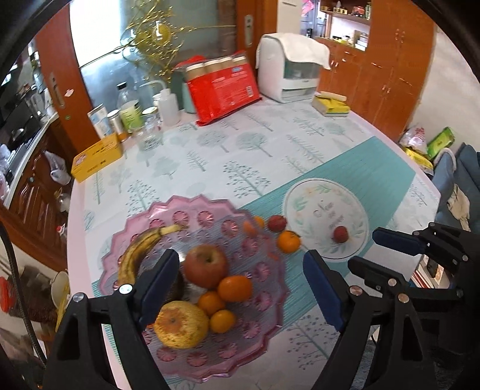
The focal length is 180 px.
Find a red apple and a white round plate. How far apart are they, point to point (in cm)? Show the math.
Red apple: at (205, 265), depth: about 23.7 cm
White round plate: at (327, 216), depth: about 35.3 cm
Gap in the image plane: about 23.6 cm
Depth gap = 35.3 - 23.7 = 11.6 cm
Total distance = sqrt(gap in the image plane^2 + depth gap^2) = sqrt(23.6^2 + 11.6^2) = 26.3 cm
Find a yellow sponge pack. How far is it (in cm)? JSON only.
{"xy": [331, 106], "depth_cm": 57.7}
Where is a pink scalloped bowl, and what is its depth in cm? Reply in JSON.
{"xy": [234, 354], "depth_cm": 17.2}
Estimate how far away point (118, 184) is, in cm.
41.0
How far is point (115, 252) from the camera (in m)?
0.243
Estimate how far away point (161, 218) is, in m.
0.292
